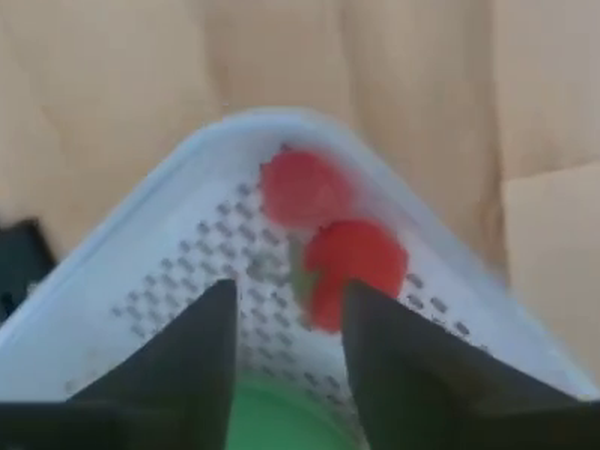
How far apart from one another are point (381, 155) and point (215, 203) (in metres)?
0.06

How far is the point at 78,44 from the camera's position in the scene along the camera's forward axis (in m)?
0.17

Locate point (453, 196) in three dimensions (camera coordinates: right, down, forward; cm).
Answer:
(5.7, -1.1, 18.8)

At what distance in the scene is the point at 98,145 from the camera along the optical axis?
18.1 cm

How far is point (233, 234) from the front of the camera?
7.26 inches

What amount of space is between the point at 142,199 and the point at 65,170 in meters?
0.04

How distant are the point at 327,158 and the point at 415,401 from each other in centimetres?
10.6

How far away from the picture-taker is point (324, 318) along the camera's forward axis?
0.543ft

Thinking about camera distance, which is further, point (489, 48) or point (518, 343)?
point (518, 343)

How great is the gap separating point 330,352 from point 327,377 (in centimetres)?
1.2

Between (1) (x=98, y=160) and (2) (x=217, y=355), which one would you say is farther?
(1) (x=98, y=160)

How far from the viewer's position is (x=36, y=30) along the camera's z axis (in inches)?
6.51

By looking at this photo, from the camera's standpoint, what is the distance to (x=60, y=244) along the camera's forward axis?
7.73 inches

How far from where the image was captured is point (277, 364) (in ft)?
0.67

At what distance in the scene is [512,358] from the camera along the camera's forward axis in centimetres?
20.0

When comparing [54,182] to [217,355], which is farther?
[54,182]

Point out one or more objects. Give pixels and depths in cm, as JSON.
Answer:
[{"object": "white gridded tupperware", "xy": [164, 276], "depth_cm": 19.1}]

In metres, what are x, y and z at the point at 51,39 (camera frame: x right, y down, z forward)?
(-0.090, -0.068, 0.166)
